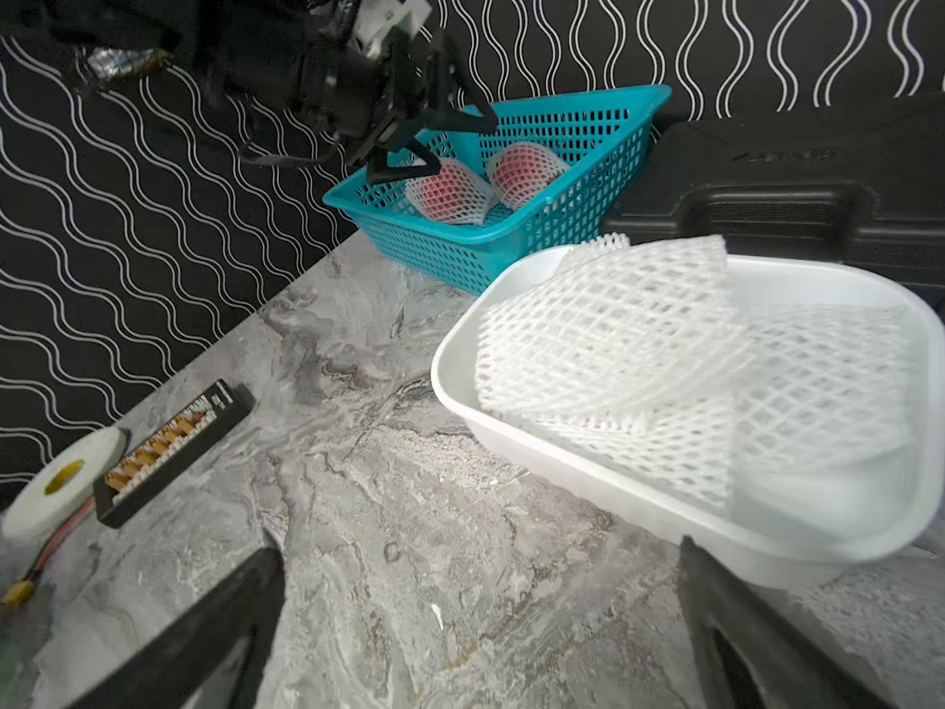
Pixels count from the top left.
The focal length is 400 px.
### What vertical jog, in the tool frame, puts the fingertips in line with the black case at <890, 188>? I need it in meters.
The TCP, moving up or down in gripper coordinates to center on the black case at <890, 188>, needs to go 0.061 m up.

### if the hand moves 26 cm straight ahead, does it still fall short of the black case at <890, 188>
no

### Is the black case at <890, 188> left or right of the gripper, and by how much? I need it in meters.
The TCP must translate sideways to align with the black case at <890, 188>, by 0.244 m right.

